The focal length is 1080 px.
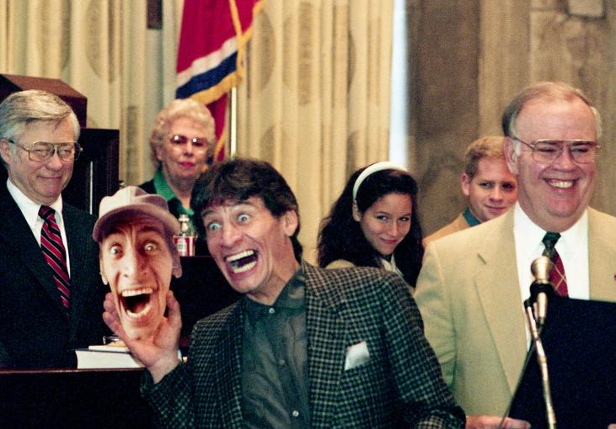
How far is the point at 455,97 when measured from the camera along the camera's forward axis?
7.67 m

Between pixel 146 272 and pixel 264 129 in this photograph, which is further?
pixel 264 129

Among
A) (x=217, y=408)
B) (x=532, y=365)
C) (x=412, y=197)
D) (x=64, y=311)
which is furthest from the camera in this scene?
(x=412, y=197)

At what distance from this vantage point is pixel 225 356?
2.77 meters

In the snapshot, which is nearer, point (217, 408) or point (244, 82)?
point (217, 408)

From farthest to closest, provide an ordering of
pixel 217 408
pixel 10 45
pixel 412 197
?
1. pixel 10 45
2. pixel 412 197
3. pixel 217 408

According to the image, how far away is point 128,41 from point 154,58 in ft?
0.72

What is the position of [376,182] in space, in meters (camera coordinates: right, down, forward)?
(0.29, -0.13, 4.55)

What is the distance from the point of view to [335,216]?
4.54m

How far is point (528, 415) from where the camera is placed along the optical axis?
95.3 inches

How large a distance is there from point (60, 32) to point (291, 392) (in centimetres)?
437

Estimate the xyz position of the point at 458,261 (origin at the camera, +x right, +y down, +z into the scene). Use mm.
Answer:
(412, 128, 2952)

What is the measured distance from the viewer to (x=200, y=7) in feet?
21.6

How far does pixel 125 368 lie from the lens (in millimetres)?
3132

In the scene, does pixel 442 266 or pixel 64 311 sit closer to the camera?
pixel 442 266

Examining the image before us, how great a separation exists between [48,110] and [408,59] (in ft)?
13.6

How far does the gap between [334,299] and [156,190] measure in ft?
9.66

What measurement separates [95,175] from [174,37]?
6.54 feet

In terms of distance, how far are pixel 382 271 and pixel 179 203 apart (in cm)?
284

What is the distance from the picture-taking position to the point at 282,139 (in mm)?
7093

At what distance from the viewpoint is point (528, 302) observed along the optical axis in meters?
2.25

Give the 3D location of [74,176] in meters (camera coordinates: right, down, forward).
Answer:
(-1.12, -0.18, 5.19)

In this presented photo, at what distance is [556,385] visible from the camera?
2333 millimetres
